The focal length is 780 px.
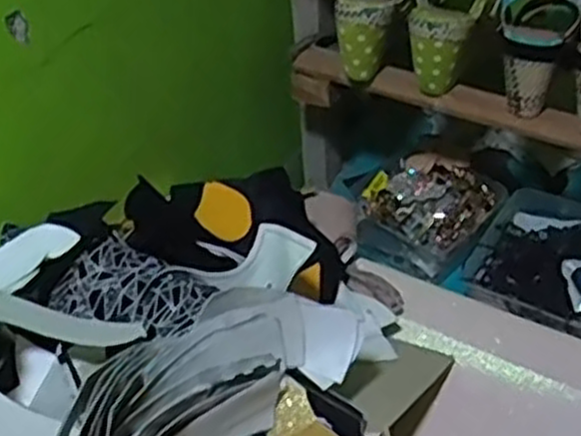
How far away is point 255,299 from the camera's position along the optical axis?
0.545m

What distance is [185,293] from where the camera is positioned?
23.30 inches

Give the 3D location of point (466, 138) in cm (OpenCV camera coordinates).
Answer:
(25.7, -11.7, 112.5)

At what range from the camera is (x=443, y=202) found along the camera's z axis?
956 mm

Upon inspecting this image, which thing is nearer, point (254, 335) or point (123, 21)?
point (254, 335)

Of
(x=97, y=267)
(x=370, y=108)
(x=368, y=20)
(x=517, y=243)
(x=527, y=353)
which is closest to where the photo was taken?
(x=97, y=267)

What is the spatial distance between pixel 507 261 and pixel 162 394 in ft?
1.658

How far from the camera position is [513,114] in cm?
77.5

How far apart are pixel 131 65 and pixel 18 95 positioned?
0.529ft

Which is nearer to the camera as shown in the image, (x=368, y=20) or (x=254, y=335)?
(x=254, y=335)

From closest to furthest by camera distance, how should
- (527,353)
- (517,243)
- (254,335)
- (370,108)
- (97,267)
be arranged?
(254,335) → (97,267) → (527,353) → (517,243) → (370,108)

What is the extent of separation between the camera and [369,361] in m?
0.675

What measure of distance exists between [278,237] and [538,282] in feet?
1.341

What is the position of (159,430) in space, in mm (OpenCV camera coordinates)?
(-80, 130, 483)

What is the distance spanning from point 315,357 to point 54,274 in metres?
0.209

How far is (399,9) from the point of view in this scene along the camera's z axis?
0.830m

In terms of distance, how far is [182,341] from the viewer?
519mm

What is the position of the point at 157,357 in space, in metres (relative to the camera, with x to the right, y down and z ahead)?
(-0.085, 0.090, 0.507)

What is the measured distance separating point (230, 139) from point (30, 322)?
1.603 feet

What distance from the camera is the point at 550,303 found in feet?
2.748

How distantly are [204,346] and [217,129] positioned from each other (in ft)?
1.547

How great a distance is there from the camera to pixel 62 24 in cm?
66.1

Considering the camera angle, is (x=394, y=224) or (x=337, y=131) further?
(x=337, y=131)
